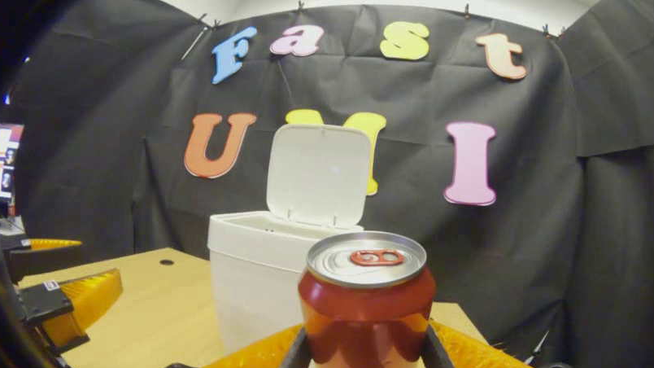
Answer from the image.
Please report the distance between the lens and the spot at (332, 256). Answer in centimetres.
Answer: That's 11.0 centimetres.
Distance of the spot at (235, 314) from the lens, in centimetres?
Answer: I'd say 30.5 centimetres.
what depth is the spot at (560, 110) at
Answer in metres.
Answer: Looks like 0.602 metres.
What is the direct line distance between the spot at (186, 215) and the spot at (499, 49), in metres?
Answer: approx 1.450 metres
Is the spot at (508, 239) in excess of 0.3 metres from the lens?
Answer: yes
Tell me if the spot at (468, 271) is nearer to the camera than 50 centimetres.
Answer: no
